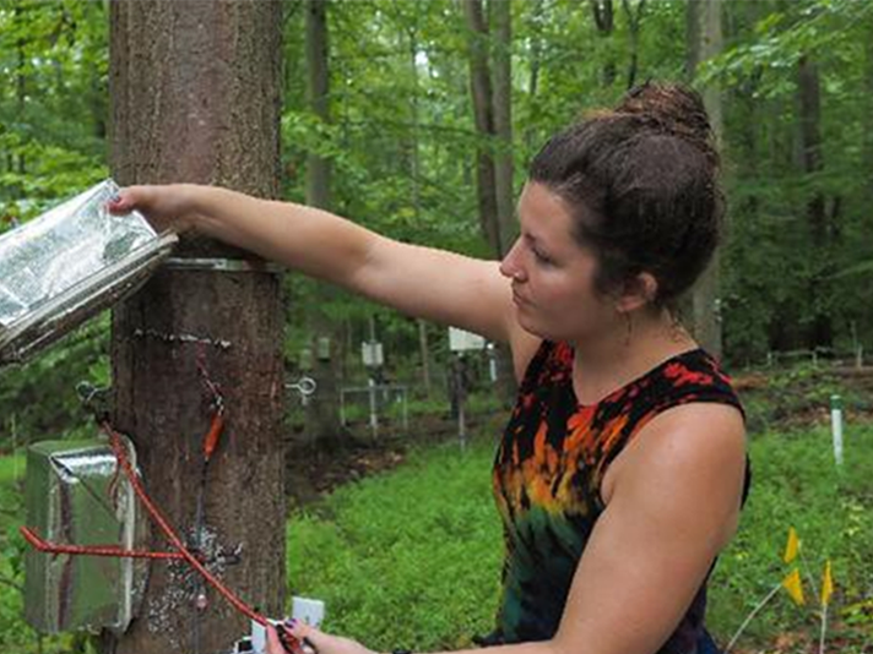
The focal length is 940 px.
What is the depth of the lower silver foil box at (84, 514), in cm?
160.2
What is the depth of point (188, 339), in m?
1.702
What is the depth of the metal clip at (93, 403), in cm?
180.8
